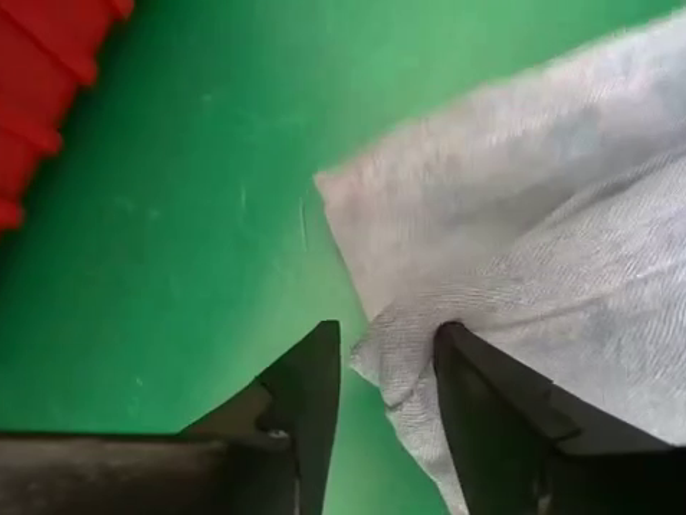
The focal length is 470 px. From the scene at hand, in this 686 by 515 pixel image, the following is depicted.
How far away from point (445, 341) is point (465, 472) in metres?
0.03

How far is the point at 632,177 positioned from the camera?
0.15 metres

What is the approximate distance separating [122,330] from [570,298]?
0.537 ft

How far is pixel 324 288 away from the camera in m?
0.18

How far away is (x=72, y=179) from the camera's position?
201 millimetres

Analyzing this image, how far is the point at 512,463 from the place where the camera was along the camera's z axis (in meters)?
0.07

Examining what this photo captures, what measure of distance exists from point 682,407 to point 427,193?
0.10 metres

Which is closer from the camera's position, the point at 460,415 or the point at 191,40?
the point at 460,415

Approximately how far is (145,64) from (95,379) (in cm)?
13.8

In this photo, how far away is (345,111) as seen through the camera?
0.19m

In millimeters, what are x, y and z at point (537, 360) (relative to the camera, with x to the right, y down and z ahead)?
(58, 31, 139)

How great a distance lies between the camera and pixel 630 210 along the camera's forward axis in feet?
0.46

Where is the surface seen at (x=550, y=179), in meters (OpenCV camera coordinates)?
(0.071, -0.027, 0.162)

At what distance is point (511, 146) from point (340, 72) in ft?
0.25

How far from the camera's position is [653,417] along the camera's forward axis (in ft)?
0.45

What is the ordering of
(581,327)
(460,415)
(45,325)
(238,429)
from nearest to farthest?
(238,429)
(460,415)
(581,327)
(45,325)

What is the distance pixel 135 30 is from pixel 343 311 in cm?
16.0

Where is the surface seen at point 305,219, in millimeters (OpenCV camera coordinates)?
(-15, -15, 184)

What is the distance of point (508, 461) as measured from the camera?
67 mm

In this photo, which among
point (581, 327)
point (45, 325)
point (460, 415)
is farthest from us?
point (45, 325)

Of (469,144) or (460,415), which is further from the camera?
(469,144)

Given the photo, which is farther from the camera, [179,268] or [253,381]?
[179,268]

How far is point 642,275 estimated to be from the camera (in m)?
0.14
